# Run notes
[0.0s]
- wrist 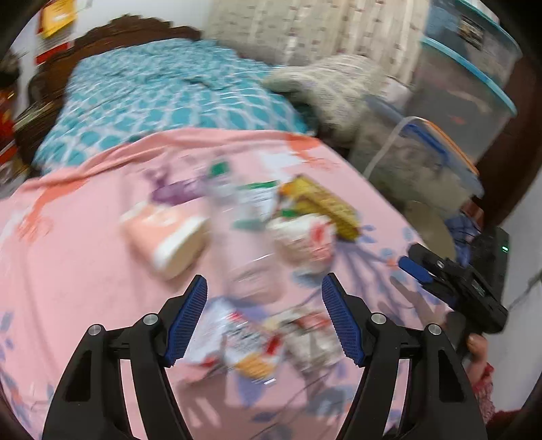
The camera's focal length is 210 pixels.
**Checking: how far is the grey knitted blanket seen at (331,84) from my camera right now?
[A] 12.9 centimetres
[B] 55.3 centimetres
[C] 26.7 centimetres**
B

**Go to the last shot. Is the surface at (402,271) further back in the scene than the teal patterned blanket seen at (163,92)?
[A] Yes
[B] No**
B

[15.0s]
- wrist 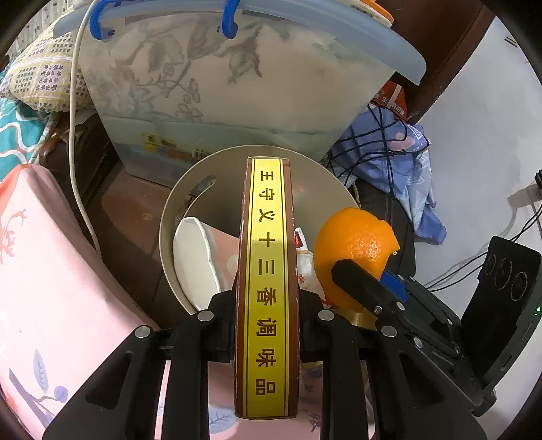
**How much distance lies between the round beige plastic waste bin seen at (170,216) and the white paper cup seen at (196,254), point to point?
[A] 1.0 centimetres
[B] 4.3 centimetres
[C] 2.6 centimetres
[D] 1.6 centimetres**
B

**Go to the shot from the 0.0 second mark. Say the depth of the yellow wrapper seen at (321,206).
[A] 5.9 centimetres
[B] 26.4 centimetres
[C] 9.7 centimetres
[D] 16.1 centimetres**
B

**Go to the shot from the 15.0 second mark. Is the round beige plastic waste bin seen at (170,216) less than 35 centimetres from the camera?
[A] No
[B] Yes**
B

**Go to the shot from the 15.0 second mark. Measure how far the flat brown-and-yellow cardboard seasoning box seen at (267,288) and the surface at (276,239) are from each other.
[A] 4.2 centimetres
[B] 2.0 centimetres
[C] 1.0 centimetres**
B

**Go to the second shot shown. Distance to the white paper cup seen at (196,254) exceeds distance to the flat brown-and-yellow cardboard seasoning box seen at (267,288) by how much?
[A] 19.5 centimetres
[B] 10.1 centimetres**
B

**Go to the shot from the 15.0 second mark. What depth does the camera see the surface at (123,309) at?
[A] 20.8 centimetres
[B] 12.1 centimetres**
B

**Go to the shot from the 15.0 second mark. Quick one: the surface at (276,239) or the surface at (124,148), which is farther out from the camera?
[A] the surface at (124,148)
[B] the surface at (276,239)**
A

